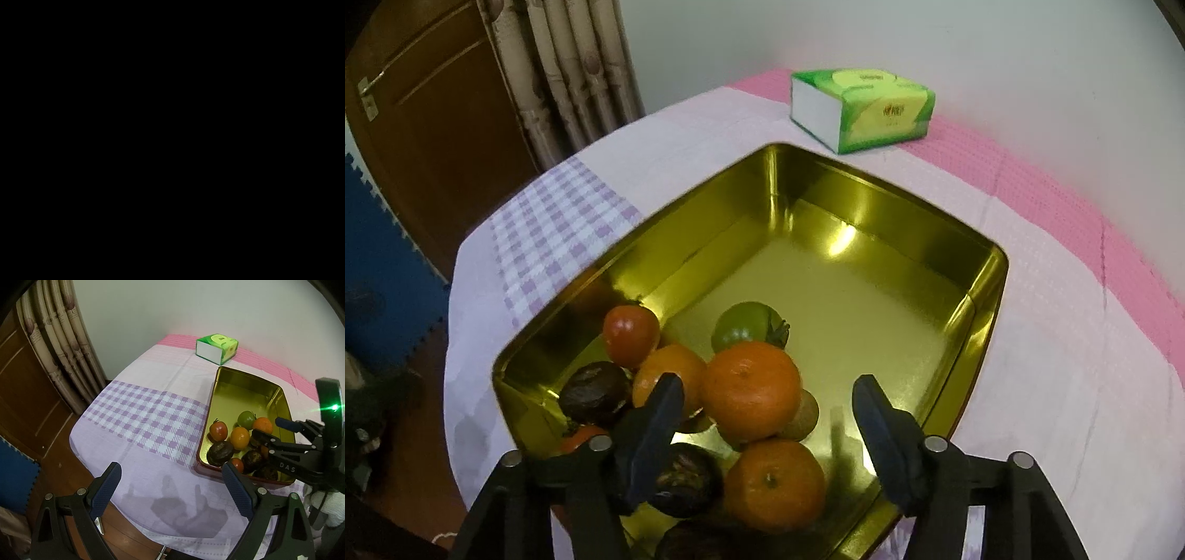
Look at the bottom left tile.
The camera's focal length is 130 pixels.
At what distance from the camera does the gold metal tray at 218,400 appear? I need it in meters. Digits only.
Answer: 0.272
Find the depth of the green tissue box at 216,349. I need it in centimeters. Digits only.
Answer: 32.1
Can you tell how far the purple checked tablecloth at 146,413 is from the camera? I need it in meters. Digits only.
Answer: 0.267
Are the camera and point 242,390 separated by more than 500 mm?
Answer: no
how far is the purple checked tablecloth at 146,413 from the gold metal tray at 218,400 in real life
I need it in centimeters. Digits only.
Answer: 15.4
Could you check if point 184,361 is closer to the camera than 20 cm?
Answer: no
